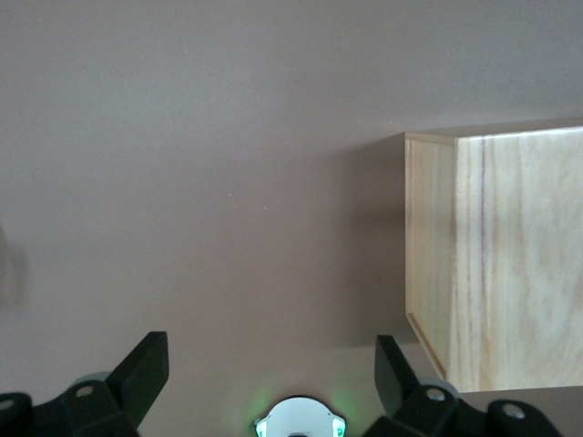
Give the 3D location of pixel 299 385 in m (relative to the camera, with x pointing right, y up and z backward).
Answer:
(0.010, -0.340, -0.732)

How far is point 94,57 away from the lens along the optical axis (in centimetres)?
57.3

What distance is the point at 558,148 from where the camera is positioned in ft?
1.271

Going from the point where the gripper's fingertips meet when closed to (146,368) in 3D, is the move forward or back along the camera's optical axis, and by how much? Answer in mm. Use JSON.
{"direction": "back", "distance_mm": 36}

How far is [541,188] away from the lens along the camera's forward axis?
1.311 ft

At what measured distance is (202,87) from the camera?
0.582 m

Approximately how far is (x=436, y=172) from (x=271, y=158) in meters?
0.275

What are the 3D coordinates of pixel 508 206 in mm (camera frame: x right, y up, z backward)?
(248, 19, -405)

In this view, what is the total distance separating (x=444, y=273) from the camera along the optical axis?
461 millimetres

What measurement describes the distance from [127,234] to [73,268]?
13.4cm

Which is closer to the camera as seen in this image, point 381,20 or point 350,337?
point 381,20

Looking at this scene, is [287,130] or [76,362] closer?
[287,130]

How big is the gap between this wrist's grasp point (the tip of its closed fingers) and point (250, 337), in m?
0.571

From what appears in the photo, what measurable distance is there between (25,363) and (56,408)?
2.738 ft

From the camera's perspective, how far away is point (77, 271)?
2.219ft

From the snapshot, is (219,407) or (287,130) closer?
(287,130)

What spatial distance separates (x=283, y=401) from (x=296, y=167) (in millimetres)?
485

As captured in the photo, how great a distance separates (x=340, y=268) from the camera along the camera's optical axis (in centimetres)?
66.1

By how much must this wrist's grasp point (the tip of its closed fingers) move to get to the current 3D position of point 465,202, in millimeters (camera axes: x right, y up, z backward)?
(206, 85, -240)

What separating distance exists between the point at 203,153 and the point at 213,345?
1.255 ft

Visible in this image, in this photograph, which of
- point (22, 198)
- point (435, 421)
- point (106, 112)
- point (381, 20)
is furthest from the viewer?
point (22, 198)

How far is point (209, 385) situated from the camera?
739 mm

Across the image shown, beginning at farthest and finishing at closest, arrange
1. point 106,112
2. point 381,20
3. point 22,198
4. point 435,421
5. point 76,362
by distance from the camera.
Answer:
point 76,362, point 22,198, point 106,112, point 381,20, point 435,421

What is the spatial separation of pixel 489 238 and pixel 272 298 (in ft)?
1.317

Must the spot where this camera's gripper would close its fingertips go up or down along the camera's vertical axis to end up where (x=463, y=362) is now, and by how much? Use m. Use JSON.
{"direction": "down", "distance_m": 0.123}

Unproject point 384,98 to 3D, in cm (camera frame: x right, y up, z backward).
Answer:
(14.9, 20.4, -58.0)

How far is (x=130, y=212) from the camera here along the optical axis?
25.27 inches
